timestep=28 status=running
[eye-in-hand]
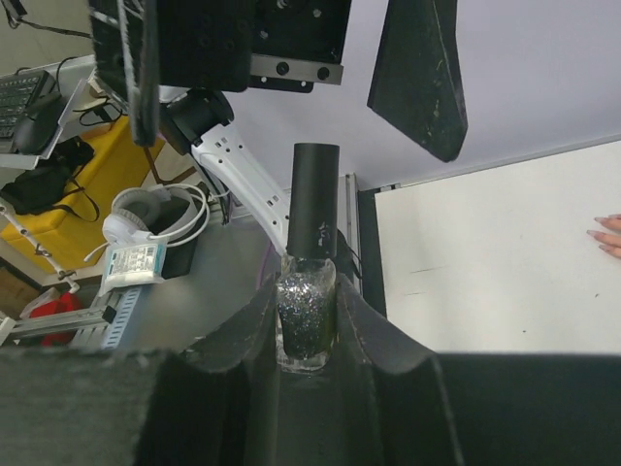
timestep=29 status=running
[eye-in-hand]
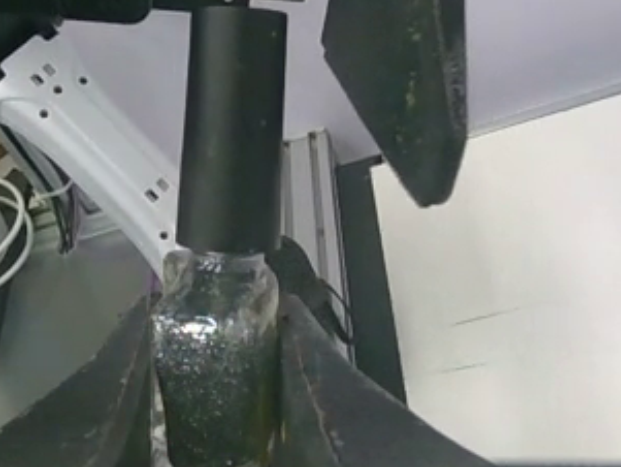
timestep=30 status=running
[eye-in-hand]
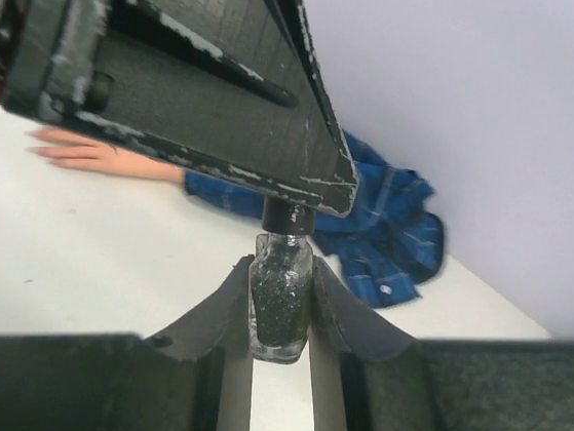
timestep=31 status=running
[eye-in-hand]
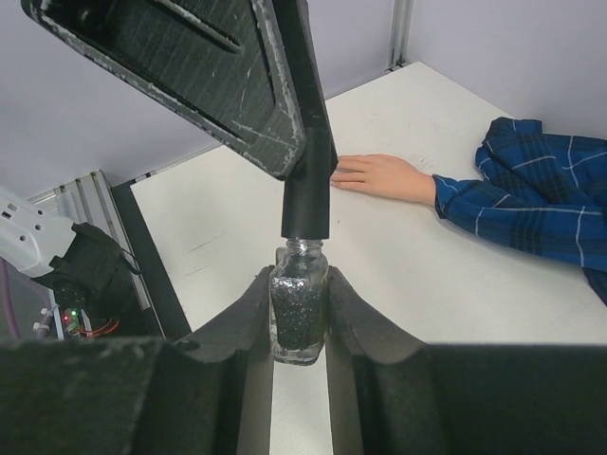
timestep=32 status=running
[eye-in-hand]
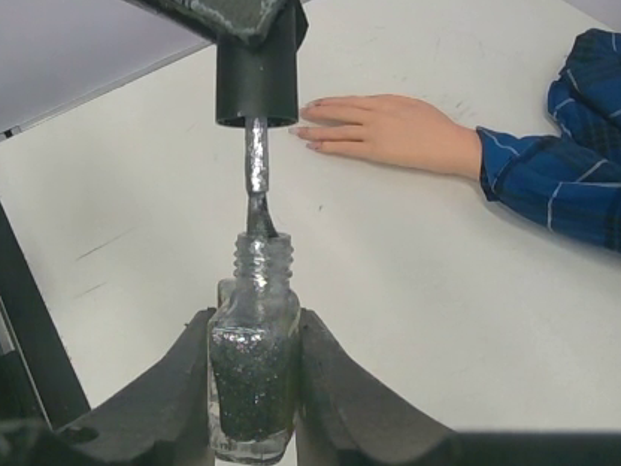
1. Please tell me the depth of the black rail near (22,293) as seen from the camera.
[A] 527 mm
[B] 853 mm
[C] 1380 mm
[A] 527 mm
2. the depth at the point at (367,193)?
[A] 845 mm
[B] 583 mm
[B] 583 mm
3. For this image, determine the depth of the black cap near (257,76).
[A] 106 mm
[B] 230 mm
[A] 106 mm
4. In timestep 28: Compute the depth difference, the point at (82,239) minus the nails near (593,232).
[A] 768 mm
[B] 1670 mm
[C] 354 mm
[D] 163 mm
[B] 1670 mm
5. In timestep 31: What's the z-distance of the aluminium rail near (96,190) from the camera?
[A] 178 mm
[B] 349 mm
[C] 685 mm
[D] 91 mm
[C] 685 mm
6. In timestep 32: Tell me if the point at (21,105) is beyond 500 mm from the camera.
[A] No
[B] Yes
[B] Yes
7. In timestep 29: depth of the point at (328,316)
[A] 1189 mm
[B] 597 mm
[B] 597 mm
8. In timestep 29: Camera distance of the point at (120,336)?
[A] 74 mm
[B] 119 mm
[B] 119 mm
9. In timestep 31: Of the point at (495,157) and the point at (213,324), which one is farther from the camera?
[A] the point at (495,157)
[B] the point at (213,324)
[A] the point at (495,157)
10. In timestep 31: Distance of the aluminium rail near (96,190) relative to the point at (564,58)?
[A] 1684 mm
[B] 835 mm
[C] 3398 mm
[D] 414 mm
[B] 835 mm
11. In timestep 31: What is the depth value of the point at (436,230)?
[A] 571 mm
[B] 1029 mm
[A] 571 mm
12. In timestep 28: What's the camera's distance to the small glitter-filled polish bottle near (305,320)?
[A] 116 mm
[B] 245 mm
[A] 116 mm
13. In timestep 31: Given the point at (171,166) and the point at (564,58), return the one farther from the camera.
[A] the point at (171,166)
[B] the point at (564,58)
[A] the point at (171,166)
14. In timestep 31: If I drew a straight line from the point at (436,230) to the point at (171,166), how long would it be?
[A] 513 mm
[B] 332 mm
[A] 513 mm
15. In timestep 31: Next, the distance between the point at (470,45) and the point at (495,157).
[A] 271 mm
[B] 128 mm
[A] 271 mm
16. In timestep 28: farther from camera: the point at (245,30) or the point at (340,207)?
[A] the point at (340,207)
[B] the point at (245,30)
[A] the point at (340,207)
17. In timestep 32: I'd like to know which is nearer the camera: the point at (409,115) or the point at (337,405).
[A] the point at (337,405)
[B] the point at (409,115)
[A] the point at (337,405)
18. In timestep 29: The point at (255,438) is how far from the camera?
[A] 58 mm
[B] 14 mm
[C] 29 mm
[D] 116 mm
[D] 116 mm
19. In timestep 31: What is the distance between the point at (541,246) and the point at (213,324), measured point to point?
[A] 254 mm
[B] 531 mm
[B] 531 mm
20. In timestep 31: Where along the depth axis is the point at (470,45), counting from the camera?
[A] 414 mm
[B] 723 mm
[B] 723 mm
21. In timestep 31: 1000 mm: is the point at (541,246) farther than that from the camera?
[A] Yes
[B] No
[B] No
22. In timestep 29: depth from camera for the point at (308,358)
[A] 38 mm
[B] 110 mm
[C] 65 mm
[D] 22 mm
[B] 110 mm
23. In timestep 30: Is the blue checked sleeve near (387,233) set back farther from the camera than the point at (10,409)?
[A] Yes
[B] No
[A] Yes
